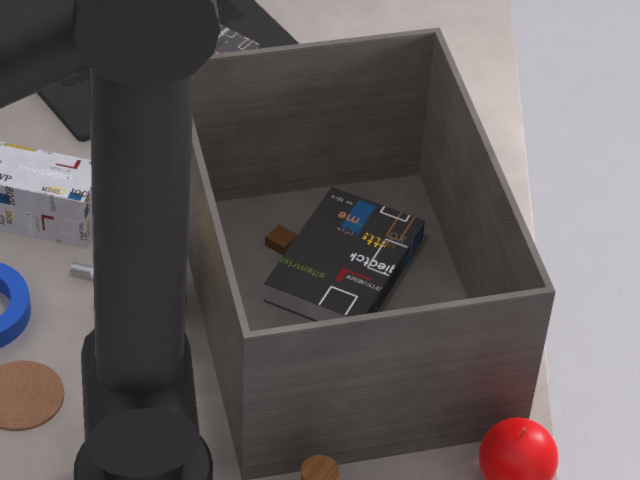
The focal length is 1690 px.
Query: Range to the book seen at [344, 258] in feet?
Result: Approximately 6 feet.
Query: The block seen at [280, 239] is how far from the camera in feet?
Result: Estimated at 6 feet.
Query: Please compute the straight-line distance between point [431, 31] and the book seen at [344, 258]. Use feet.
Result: I'd say 1 foot.
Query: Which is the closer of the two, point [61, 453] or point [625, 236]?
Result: That's point [61, 453].
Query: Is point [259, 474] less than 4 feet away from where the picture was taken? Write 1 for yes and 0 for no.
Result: 0
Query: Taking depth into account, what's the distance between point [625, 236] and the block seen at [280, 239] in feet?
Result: My estimate is 4 feet.
